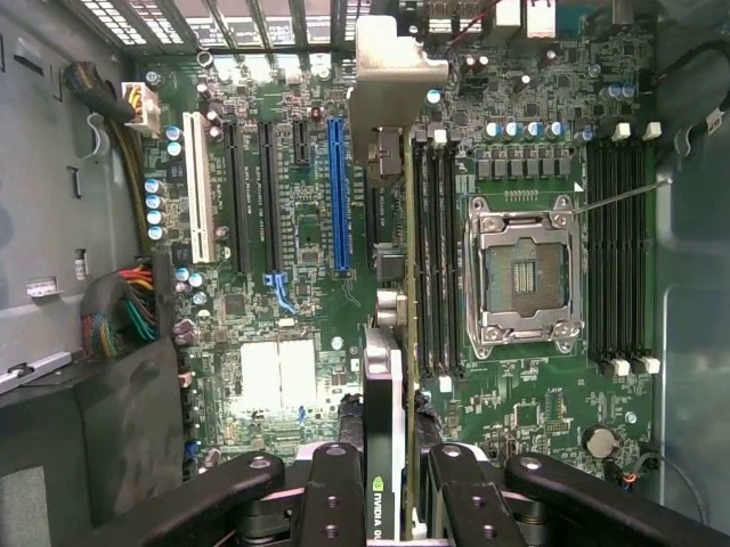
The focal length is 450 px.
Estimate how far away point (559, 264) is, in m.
0.287
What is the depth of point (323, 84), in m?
0.270
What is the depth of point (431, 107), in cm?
27.5
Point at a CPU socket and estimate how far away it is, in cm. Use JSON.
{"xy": [520, 255], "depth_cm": 28.4}
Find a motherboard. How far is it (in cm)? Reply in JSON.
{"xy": [282, 239], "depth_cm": 27.5}
